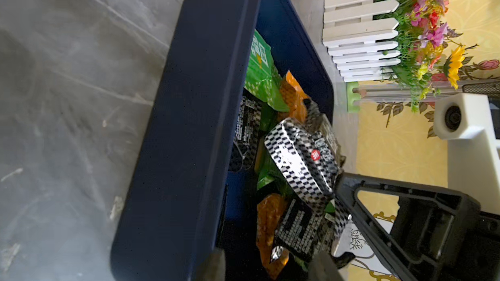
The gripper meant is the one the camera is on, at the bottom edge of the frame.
axial distance tip to the green packet at [262, 77]: 14.8 cm
the green packet at [262, 77] vert. offset from the gripper axis, wrist cam: up by 1.2 cm
